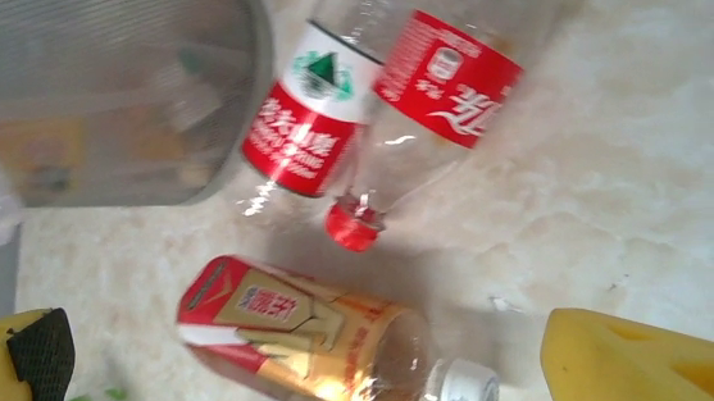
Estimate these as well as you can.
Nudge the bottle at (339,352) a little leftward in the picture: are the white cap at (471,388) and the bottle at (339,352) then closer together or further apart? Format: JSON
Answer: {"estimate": "further apart"}
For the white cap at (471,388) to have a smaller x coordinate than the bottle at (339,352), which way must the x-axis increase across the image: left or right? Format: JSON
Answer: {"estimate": "left"}
